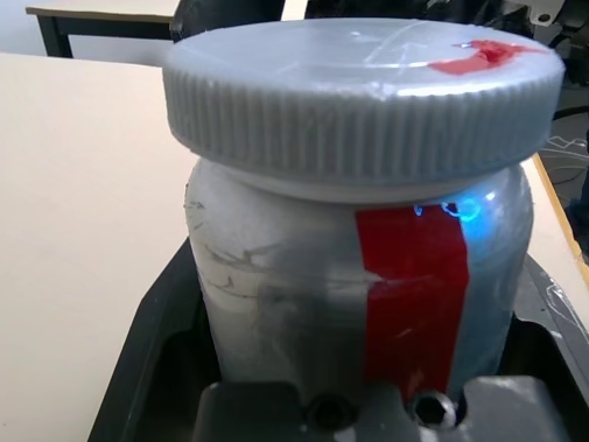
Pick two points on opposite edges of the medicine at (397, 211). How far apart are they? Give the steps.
True size ≈ 5.6 cm
Edges: (187, 211), (532, 211)
Size in pixels = 532 − 187 = 345 px
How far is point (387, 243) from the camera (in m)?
0.064
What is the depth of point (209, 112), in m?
0.062
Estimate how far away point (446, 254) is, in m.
0.064
